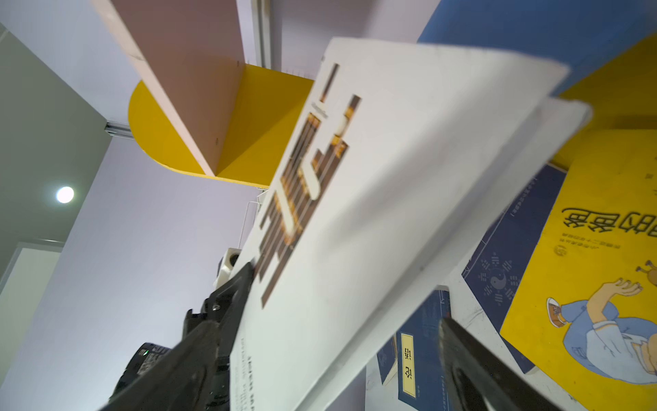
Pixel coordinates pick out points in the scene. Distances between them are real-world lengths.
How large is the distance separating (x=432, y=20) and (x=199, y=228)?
2.529 ft

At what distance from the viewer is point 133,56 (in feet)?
0.502

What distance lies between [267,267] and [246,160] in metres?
0.197

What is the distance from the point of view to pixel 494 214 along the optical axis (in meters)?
0.078

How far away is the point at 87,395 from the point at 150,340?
167 mm

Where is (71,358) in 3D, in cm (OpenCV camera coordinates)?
(-67.0, 39.4, 60.8)

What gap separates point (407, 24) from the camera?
0.409 metres

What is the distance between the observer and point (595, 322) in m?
0.190

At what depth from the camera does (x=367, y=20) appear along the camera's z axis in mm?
408

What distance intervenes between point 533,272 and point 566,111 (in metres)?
0.239

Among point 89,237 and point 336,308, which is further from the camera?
point 89,237

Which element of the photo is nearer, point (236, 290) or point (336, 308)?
point (336, 308)

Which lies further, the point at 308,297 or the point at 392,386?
the point at 392,386

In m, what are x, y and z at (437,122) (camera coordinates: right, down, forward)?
(0.038, -0.025, 0.079)

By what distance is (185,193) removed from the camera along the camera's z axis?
0.773m

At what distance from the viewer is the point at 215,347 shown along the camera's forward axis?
0.304 feet

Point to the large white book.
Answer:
(373, 213)

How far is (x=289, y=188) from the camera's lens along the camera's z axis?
19.2 cm
